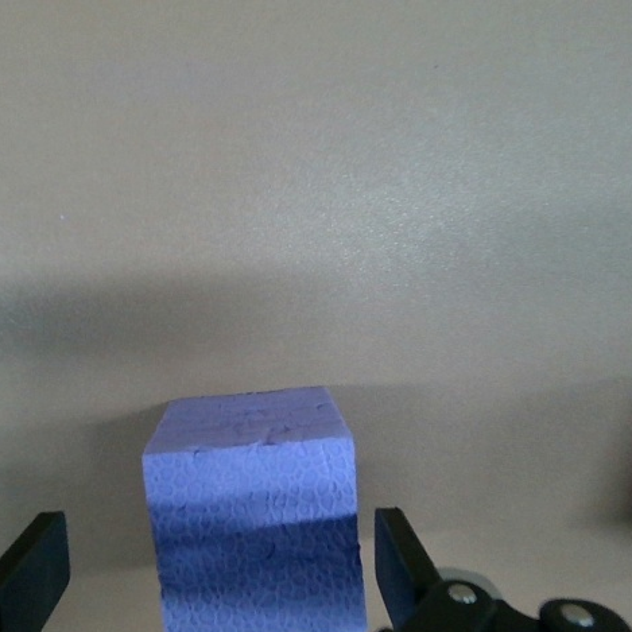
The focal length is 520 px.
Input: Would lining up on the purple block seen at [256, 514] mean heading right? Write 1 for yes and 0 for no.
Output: 1
